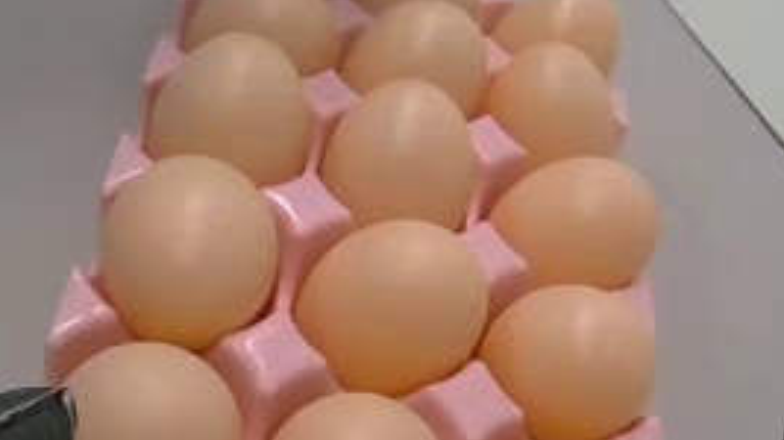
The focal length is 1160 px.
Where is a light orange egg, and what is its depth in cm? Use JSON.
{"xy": [403, 156], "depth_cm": 28.1}
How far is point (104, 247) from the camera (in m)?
0.25
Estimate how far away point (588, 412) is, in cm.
25.0
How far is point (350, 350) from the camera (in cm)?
25.0
